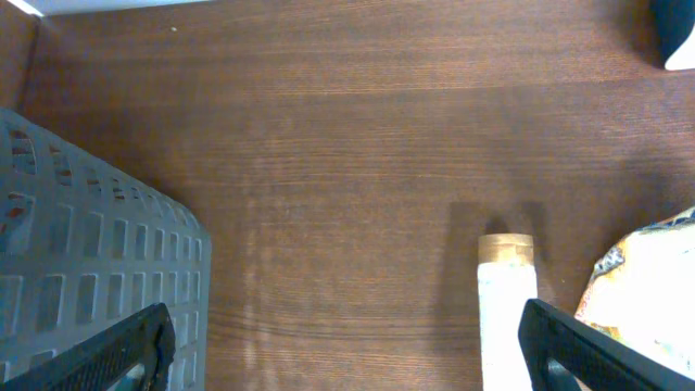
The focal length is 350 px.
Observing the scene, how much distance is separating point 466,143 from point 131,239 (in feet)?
1.07

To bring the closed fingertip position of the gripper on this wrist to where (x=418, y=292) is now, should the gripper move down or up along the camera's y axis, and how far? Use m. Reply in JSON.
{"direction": "down", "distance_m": 0.065}

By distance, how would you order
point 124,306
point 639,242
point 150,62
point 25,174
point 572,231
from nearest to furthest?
1. point 25,174
2. point 124,306
3. point 639,242
4. point 572,231
5. point 150,62

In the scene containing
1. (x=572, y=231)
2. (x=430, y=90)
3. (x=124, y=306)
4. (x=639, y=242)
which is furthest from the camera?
(x=430, y=90)

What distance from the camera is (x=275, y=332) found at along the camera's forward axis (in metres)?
0.37

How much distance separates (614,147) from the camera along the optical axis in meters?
0.37

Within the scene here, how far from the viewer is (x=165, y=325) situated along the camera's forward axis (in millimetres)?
96

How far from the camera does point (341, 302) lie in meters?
0.37

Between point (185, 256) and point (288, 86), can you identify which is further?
point (288, 86)

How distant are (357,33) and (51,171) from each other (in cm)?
35.6

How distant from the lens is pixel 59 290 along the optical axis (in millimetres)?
182

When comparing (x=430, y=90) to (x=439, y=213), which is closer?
(x=439, y=213)

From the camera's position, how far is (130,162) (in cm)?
43.7

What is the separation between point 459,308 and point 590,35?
33.9 centimetres

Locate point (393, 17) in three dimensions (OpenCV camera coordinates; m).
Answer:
(0.055, -0.219, 0.432)

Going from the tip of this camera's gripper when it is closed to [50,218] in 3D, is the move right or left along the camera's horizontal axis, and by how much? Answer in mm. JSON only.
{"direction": "left", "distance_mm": 151}

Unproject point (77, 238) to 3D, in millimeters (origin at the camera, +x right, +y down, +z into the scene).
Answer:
(-152, 24, 196)

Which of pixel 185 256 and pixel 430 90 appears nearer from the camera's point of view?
pixel 185 256

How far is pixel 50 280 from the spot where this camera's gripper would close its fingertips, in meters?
0.17

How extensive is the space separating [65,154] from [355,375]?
30.6cm

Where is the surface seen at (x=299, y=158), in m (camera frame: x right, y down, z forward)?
(-0.057, -0.044, 0.410)

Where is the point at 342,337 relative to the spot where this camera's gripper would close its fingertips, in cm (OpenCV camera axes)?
(-0.5, 11.1, 26.7)

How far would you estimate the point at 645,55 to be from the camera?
1.252ft

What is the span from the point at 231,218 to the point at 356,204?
0.475 ft

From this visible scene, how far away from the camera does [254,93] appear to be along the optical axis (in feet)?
1.43

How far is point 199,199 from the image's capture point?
1.361 ft

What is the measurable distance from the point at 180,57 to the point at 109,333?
47.0 centimetres
